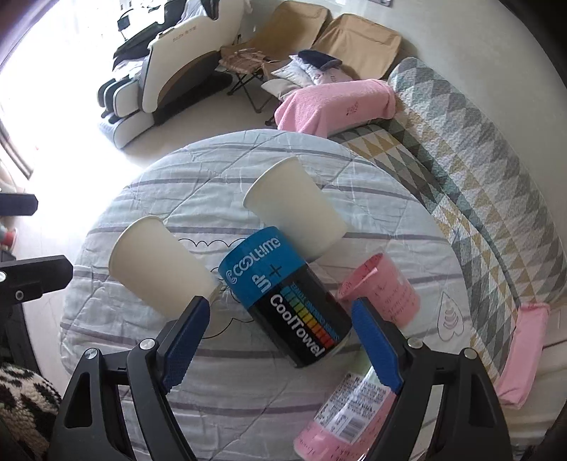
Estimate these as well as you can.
(1) For a loop over y counting up from 0 in top-left-origin pixel coordinates, which is reached first, the pink labelled bottle at column 340, row 418 or the pink measuring cup?
1. the pink measuring cup
2. the pink labelled bottle
Solution: 1. the pink measuring cup
(2) Which way would a fan aimed from the CoolTowel canister at the pink measuring cup push the air, left or right as seen by the camera?
1. right
2. left
Solution: 1. right
(3) If the pink measuring cup and the CoolTowel canister were accidentally swapped, on which side of the pink measuring cup would the CoolTowel canister then be, left or right?
1. left
2. right
Solution: 2. right
